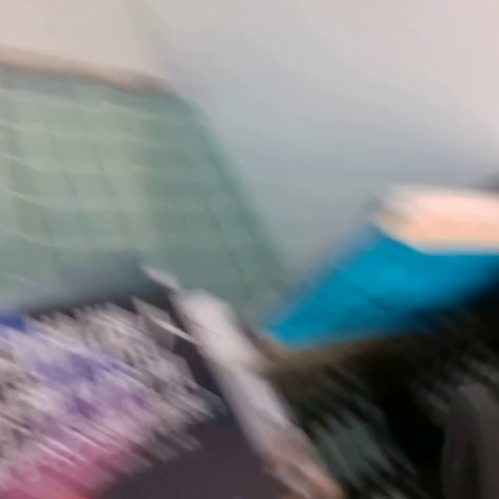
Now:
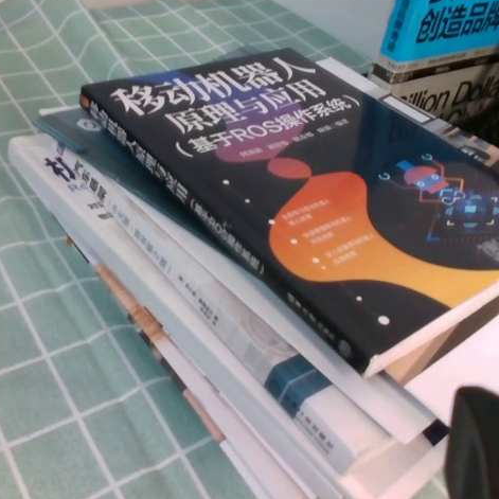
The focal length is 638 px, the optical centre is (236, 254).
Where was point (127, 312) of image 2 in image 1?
out of view
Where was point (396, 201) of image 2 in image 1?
out of view
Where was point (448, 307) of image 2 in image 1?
out of view
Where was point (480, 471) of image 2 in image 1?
on the gripper
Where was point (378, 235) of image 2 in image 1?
out of view
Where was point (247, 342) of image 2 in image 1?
out of view
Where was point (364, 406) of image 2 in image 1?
out of view
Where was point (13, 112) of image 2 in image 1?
out of view
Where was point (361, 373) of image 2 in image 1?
out of view
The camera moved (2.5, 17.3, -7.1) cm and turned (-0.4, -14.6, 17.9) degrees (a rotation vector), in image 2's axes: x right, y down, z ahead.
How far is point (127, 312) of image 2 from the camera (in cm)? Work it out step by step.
In image 1: out of view, so can't triangulate
Estimated depth ≈ 33.5 cm
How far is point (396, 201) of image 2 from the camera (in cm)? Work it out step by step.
In image 1: out of view, so can't triangulate
Estimated depth ≈ 32.9 cm
